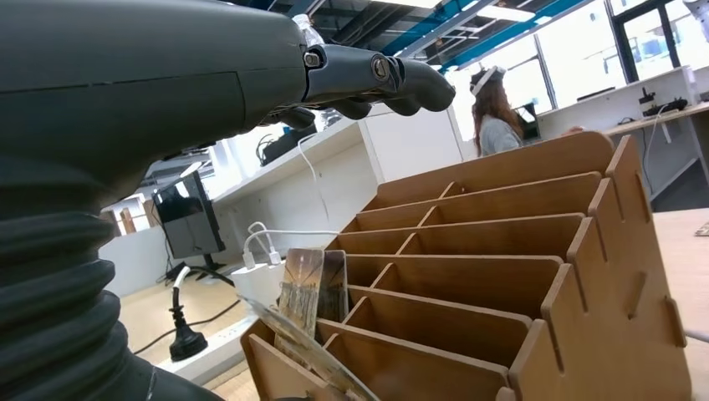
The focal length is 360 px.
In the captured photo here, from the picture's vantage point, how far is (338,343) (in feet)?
0.615

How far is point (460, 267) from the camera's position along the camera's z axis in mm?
180
